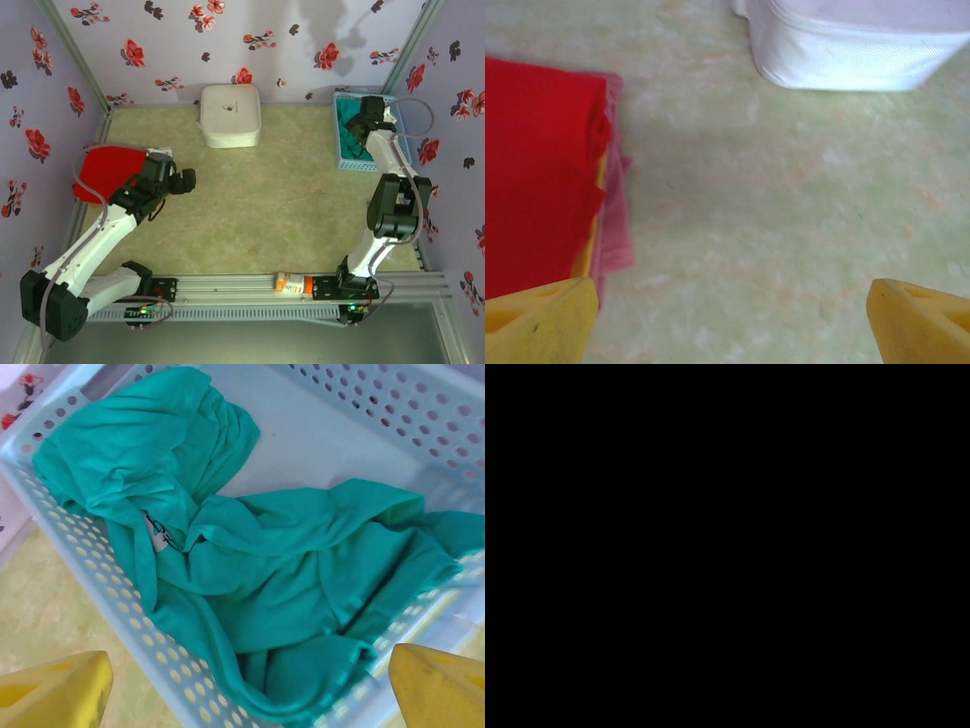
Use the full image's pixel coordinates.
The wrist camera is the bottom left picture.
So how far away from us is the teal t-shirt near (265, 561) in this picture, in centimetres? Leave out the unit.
22.9

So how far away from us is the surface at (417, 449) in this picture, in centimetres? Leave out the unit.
22.0

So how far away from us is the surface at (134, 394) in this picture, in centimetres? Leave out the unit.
24.7

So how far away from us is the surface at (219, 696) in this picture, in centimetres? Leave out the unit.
19.9

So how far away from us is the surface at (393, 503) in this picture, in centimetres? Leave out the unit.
20.4

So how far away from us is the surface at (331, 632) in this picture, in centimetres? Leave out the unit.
19.8

